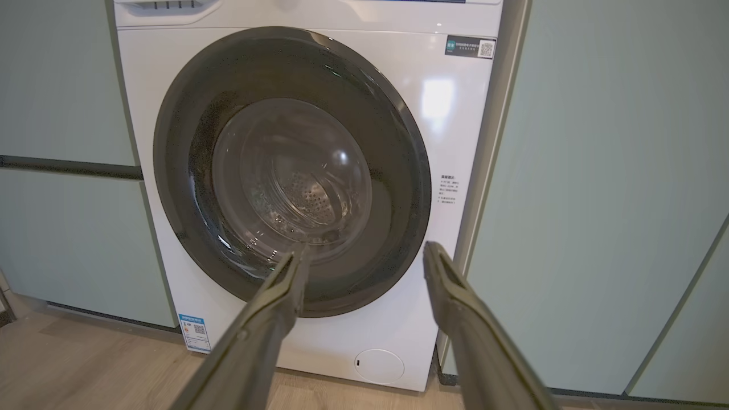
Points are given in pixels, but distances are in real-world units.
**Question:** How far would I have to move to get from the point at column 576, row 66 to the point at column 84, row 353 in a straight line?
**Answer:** Approximately 125.3 cm

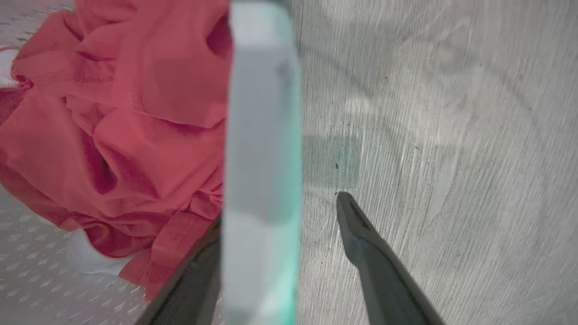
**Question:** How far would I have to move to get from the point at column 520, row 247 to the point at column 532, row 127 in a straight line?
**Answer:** Approximately 10.8 cm

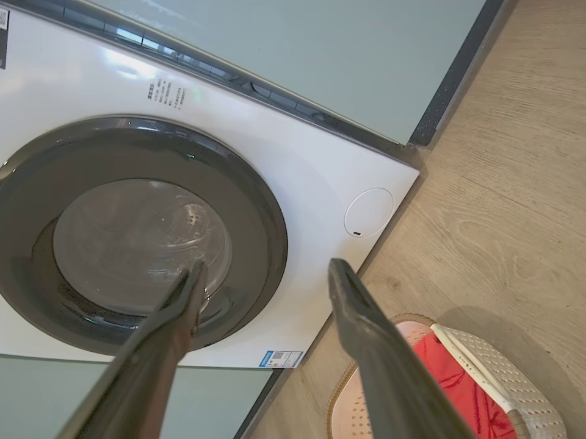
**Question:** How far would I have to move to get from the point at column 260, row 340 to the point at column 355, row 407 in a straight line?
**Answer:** Approximately 27.7 cm

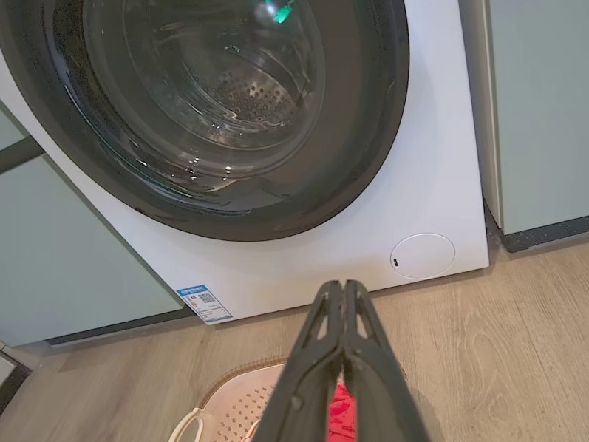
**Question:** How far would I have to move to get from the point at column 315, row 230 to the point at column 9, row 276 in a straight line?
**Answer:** Approximately 66.8 cm

